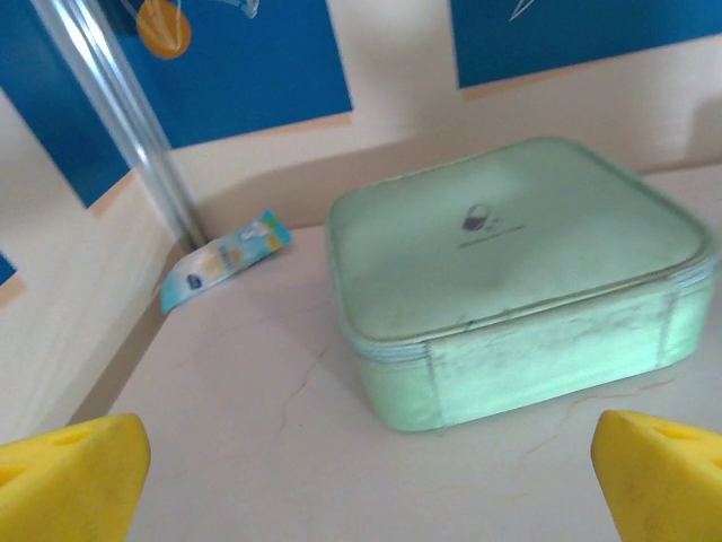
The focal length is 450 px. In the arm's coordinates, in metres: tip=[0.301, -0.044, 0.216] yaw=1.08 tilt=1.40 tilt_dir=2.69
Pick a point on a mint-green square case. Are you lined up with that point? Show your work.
Mint-green square case: at (517, 276)
Spot straight below the gripper: below the picture
Gap right in the picture ~ 0.080 m
Gap up in the picture ~ 0.183 m
Picture right, in the arm's axes = (cos(yaw), sin(yaw)) = (cos(1.08), sin(1.08)) = (0.471, 0.882)
Picture up, in the arm's axes = (-sin(yaw), cos(yaw)) = (-0.882, 0.471)
Move = gap right * picture right + gap up * picture up = 0.080 * (0.471, 0.882) + 0.183 * (-0.882, 0.471) = (-0.124, 0.157) m
New position = tip + move = (0.301, -0.044) + (-0.124, 0.157) = (0.177, 0.113) m
Distance to move = sqrt((-0.124)**2 + 0.157**2) = 0.200 m
Lined up (within 0.02 m)? 0.200 >= 0.02, so no
